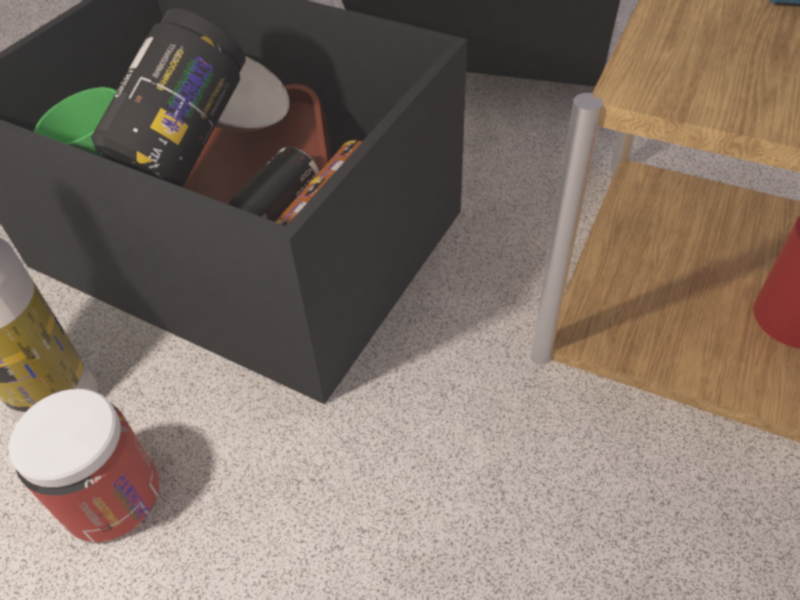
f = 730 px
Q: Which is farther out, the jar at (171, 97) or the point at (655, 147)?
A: the point at (655, 147)
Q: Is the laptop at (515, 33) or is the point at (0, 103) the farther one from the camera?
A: the laptop at (515, 33)
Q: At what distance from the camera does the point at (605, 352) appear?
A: 69.5 cm
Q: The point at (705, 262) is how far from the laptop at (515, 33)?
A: 37.9 cm
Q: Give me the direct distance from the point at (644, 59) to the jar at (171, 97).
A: 37.9 cm
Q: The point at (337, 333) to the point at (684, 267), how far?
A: 37.5 cm
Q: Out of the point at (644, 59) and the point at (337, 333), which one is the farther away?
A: the point at (337, 333)
